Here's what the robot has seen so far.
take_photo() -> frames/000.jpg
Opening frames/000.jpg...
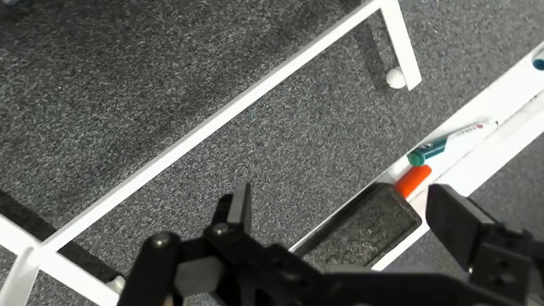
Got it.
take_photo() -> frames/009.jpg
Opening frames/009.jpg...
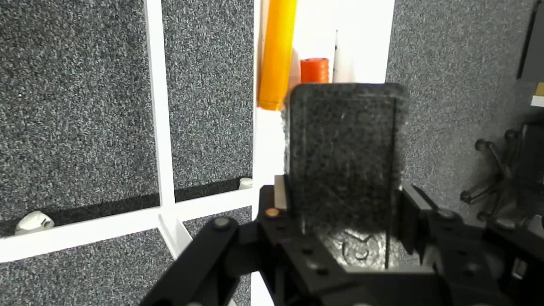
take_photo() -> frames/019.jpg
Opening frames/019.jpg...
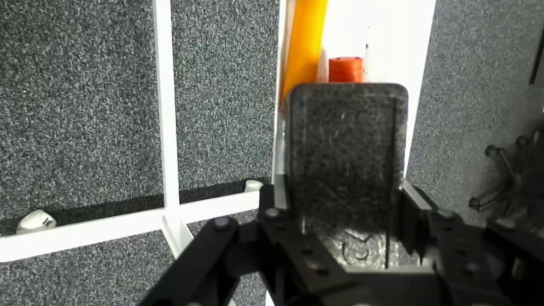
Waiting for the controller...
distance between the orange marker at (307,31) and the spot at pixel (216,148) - 34.4 inches
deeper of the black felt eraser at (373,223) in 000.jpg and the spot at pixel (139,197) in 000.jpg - the spot at pixel (139,197) in 000.jpg
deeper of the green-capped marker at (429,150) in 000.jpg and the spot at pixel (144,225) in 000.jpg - the spot at pixel (144,225) in 000.jpg
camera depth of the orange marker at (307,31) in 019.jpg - 6.3 inches
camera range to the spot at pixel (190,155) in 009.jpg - 39.5 inches
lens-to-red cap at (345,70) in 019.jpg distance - 6.7 inches
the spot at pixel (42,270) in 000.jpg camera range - 39.5 inches
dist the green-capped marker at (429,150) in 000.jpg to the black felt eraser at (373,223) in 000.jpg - 3.8 inches
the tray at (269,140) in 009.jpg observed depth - 8.1 inches
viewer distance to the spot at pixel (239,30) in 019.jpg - 37.5 inches
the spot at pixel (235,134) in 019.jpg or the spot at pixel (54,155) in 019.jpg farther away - the spot at pixel (235,134) in 019.jpg
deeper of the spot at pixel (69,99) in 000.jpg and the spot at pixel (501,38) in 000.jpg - the spot at pixel (501,38) in 000.jpg
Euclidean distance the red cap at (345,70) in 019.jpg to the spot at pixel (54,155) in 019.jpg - 33.5 inches
